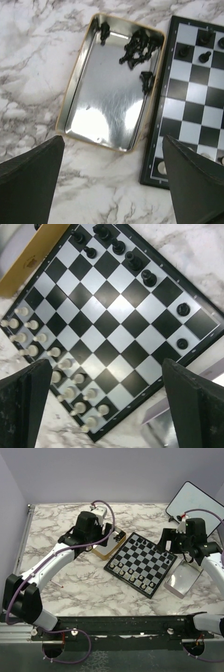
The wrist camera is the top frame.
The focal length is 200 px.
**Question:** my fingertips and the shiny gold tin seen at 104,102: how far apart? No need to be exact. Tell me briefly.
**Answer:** About 19 centimetres straight-line.

